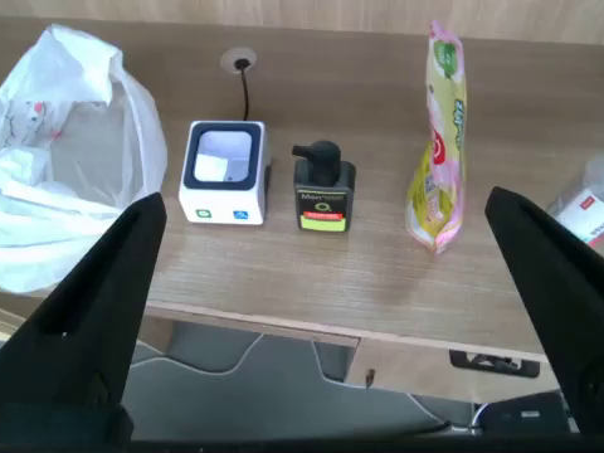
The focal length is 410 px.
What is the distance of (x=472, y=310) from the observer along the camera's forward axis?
17.97 inches

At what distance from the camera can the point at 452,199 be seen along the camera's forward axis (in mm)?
345

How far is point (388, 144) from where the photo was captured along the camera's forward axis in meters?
0.56

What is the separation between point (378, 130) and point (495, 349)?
12.19 inches

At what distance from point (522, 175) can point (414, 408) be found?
728mm

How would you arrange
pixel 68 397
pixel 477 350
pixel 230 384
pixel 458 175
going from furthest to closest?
pixel 230 384
pixel 477 350
pixel 458 175
pixel 68 397

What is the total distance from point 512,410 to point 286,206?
0.91m

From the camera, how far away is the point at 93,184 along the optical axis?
54.6 centimetres

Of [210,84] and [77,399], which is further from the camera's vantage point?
[210,84]

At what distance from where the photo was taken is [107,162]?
0.56 metres

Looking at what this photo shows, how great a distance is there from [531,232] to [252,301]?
1.295ft

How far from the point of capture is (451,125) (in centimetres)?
35.8

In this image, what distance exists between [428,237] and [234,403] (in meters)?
0.80

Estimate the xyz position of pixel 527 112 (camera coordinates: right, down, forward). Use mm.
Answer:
(311, -157, 572)

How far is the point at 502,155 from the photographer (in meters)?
0.54

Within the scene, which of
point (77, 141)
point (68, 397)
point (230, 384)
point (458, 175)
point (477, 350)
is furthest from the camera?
point (230, 384)

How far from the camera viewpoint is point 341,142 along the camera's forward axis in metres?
0.56

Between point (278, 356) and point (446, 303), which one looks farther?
point (278, 356)

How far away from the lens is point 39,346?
0.07 m

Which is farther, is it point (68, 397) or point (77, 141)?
point (77, 141)

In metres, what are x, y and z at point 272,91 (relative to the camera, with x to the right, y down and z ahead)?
(-0.044, -0.201, 0.607)

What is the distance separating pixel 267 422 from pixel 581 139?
90.1 cm

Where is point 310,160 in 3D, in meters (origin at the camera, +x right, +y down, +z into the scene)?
(0.008, -0.064, 0.397)
